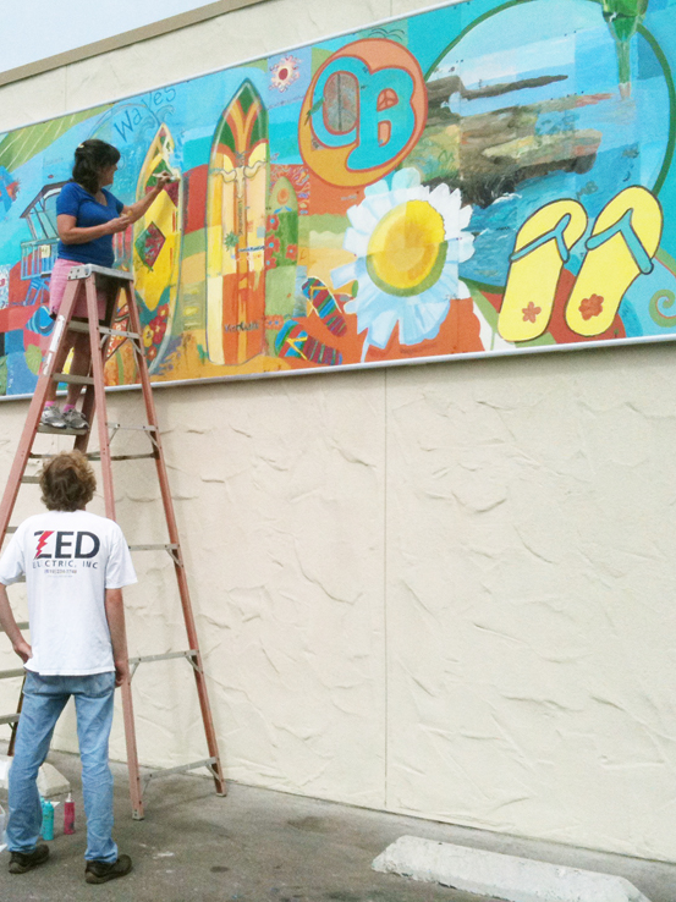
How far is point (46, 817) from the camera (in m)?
4.67
